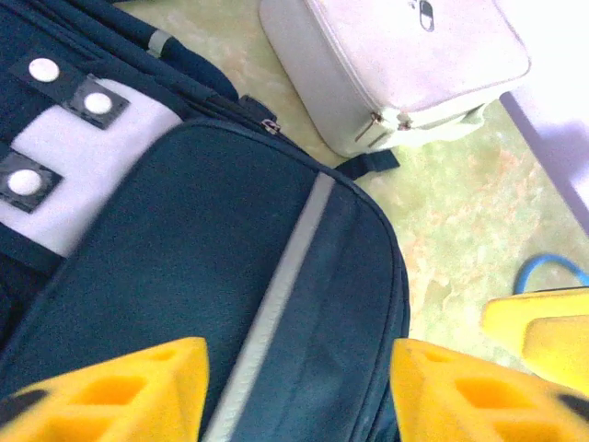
Checking the round white snap at (x=43, y=69) against the fabric at (x=93, y=157), the one nearer my gripper is the fabric.
The lateral move that lines the hand up with the backpack at (x=205, y=229) is 5.2 centimetres left.
Along the gripper's pointing direction, the backpack at (x=205, y=229) lies ahead of the fingertips by 10.2 centimetres.
